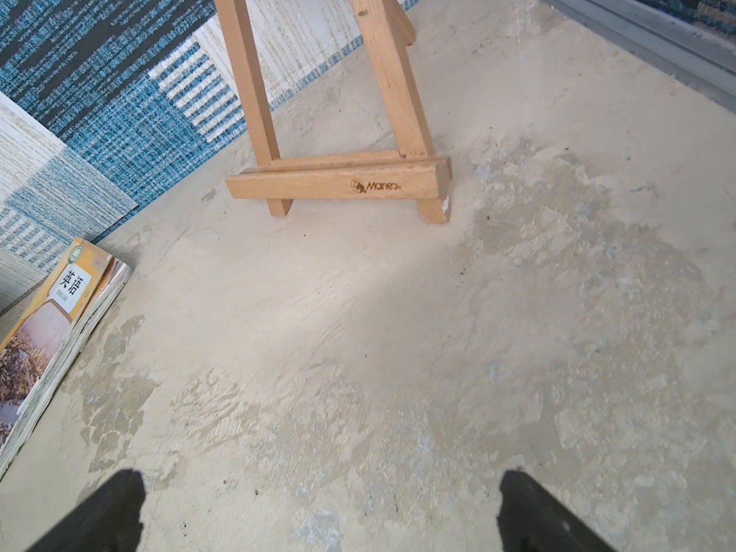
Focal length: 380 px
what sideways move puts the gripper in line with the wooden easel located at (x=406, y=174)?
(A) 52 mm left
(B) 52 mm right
B
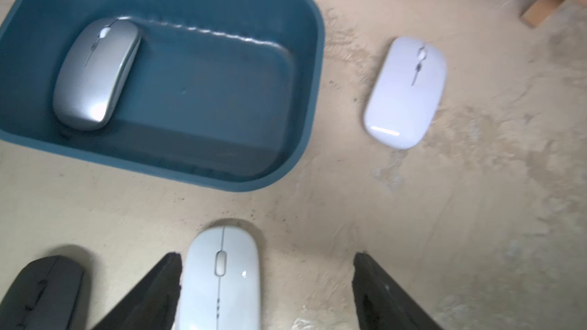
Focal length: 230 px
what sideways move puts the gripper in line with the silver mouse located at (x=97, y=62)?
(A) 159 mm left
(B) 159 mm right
A
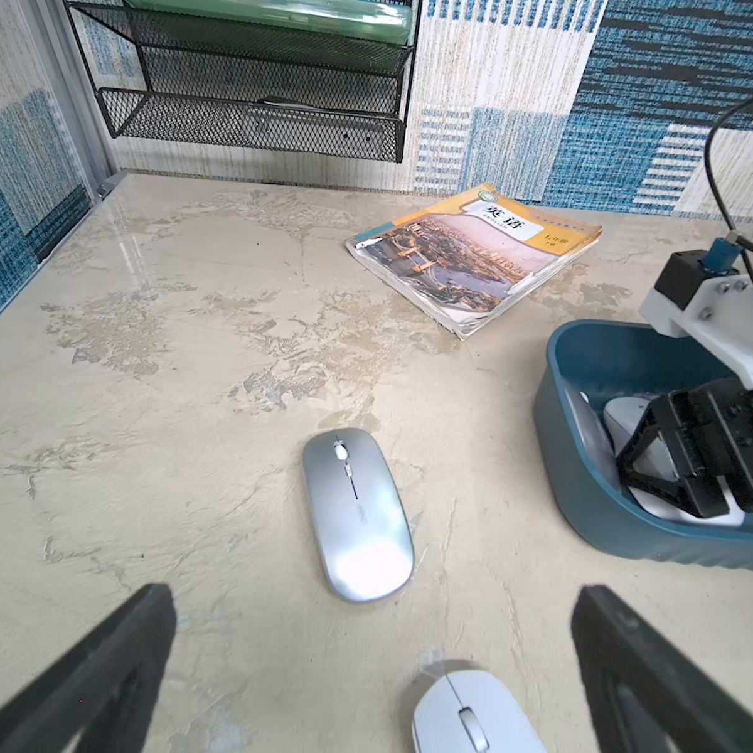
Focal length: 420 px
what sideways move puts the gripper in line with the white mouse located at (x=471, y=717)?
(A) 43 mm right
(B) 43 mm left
A
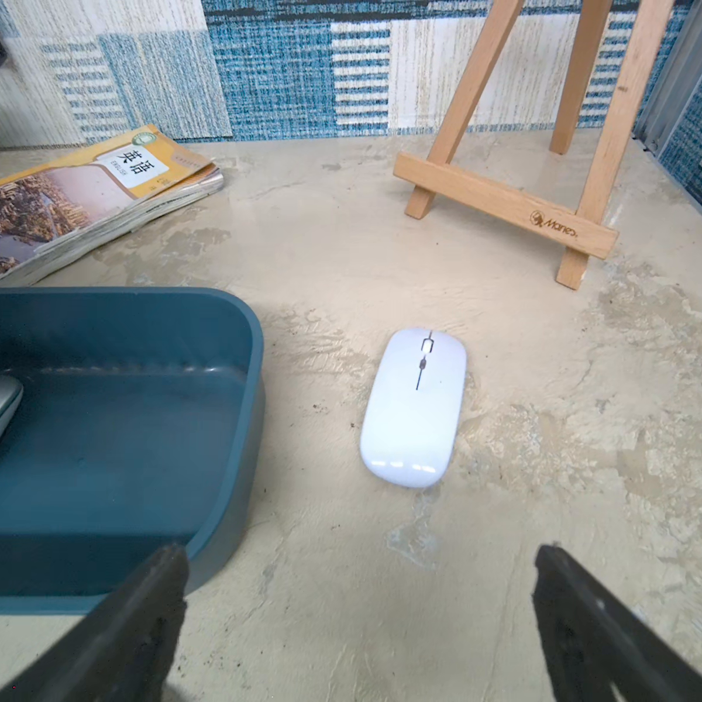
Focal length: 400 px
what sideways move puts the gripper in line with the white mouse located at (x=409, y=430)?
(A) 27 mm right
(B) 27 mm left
A
